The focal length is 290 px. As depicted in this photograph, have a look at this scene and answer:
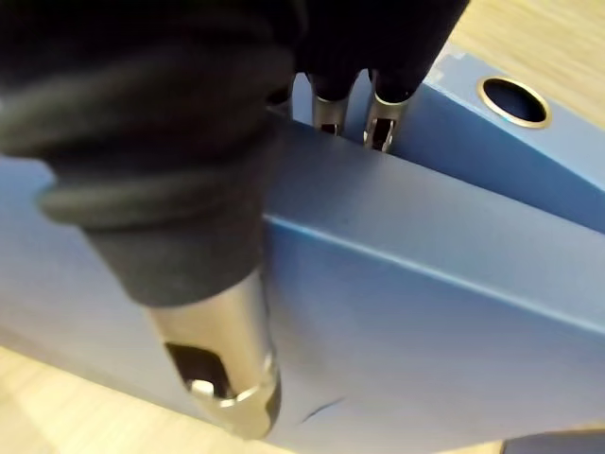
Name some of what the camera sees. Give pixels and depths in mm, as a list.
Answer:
- folder [425, 285]: 81 mm

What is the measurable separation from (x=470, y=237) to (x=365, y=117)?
70 mm

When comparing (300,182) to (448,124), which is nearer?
(300,182)

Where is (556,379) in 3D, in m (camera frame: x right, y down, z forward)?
(0.087, 0.047, 0.093)

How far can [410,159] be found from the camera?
0.425ft

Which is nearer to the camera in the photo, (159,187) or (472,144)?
(159,187)

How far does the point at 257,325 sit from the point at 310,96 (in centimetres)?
10.3

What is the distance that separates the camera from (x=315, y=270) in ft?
0.287

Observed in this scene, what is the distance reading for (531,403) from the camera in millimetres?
107

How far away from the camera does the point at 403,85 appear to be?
9.4 cm

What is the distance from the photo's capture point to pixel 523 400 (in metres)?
0.107

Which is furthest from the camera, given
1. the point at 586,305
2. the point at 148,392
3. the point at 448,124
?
the point at 148,392

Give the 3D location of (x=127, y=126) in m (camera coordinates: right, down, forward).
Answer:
(-0.026, -0.017, 0.044)

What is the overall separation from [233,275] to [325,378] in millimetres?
84

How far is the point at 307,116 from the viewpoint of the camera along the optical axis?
13.3 cm

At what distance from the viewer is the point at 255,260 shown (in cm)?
6.9

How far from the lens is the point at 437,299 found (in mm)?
84

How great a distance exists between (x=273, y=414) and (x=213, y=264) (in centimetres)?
6.1
